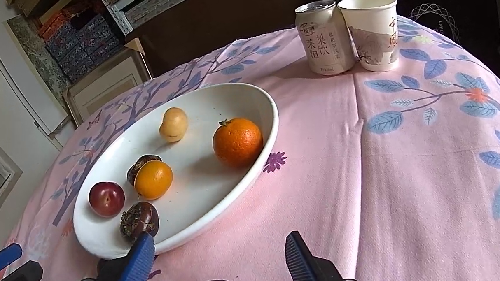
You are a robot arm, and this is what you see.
Query: For someone standing opposite the camera and facing it, is the paper cup to their right or left of the smooth orange fruit at (153,179)?
Result: Left
Query: If the paper cup and the smooth orange fruit at (153,179) were swept leftward together in the camera's view, which of the smooth orange fruit at (153,179) or the paper cup would be at the back, liable to be bumped from behind?
Result: The paper cup
Query: If you crop this photo from the top edge downward, is the smooth orange fruit at (153,179) the last of the two to be cut away, compared with the paper cup?
Result: Yes
